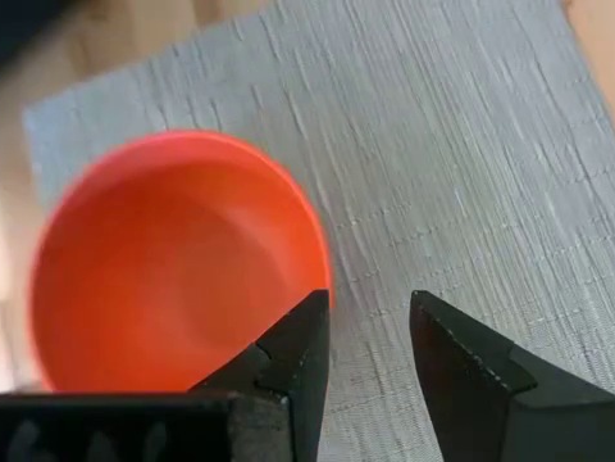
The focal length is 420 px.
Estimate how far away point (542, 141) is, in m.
0.241
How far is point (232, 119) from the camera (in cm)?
27.5
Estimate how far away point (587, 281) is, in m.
0.224
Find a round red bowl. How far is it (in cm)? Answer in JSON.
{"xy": [182, 254], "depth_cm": 24.6}
